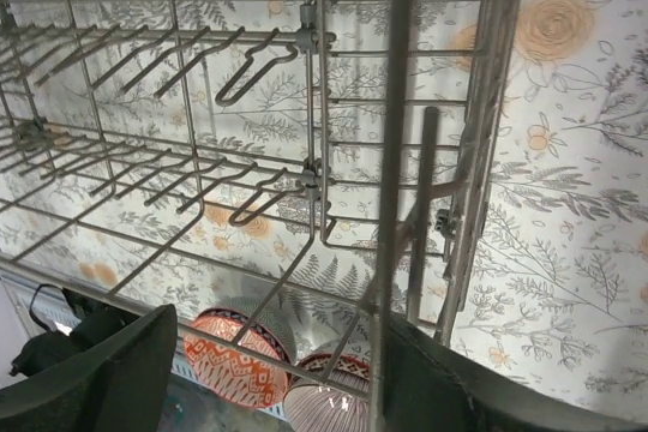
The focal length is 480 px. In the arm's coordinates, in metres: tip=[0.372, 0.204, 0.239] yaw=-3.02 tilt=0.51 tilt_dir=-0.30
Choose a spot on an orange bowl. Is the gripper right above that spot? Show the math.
Orange bowl: at (244, 381)
Spot straight below the gripper: (428, 51)
Gap right in the picture ≈ -0.112 m
Gap up in the picture ≈ -0.360 m
Picture right, in the arm's axes = (cos(yaw), sin(yaw)) = (cos(-3.02), sin(-3.02)) = (-0.993, -0.121)
Picture up, in the arm's axes = (-sin(yaw), cos(yaw)) = (0.121, -0.993)
Move = gap right × picture right + gap up × picture up = -0.112 × (-0.993, -0.121) + (-0.360) × (0.121, -0.993) = (0.068, 0.371) m
Target = tip + move = (0.372, 0.204) + (0.068, 0.371) = (0.440, 0.575) m
Length of the move = √(0.068² + 0.371²) = 0.377 m
Lined up (within 0.02 m)? 0.377 ≥ 0.02, so no
